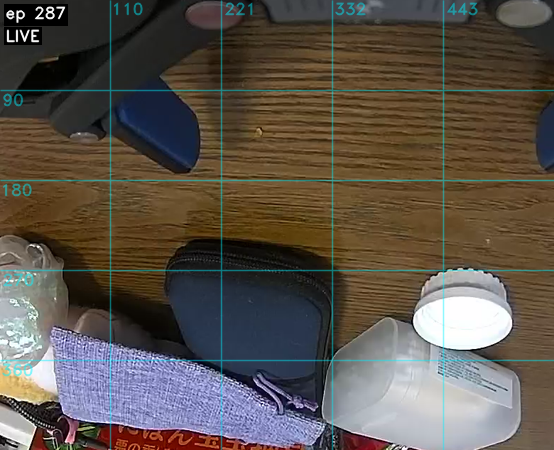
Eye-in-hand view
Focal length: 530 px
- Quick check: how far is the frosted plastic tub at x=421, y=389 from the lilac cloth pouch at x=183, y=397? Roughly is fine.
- 5 in
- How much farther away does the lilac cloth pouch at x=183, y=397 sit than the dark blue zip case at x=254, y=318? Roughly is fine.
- 2 in
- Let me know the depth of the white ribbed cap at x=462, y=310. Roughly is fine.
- 8 in
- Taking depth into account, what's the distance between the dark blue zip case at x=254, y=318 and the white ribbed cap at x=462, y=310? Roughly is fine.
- 3 in
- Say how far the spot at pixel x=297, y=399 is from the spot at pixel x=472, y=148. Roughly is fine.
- 6 in
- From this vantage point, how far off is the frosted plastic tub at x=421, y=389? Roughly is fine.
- 9 in
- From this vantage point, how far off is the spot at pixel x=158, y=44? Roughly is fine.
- 3 in
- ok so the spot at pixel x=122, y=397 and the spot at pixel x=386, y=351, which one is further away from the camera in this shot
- the spot at pixel x=122, y=397
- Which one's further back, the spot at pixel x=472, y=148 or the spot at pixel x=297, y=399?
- the spot at pixel x=297, y=399
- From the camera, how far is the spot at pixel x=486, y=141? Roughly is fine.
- 6 in
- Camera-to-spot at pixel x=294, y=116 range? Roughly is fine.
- 7 in
